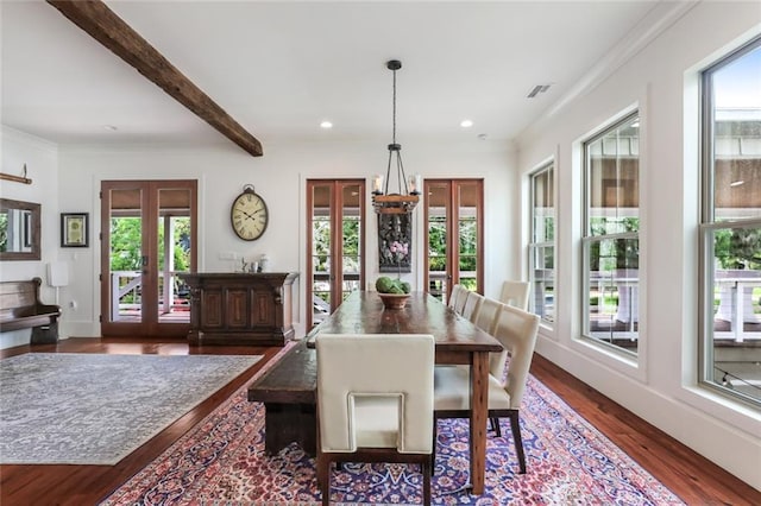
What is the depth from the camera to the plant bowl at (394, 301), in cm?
283.6
